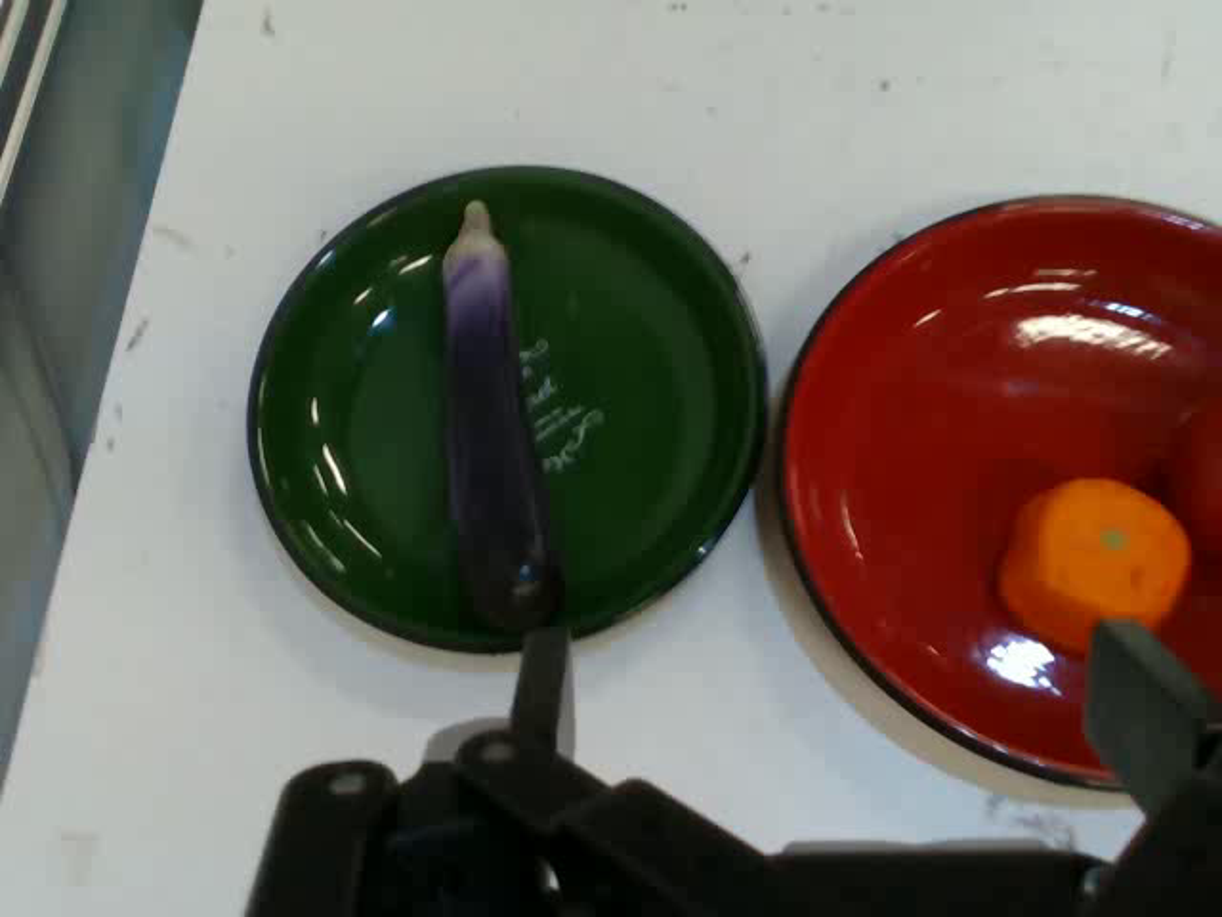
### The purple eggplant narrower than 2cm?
no

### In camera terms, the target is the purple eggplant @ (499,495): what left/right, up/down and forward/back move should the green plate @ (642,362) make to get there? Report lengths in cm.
left: 5.9, down: 5.8, back: 6.0

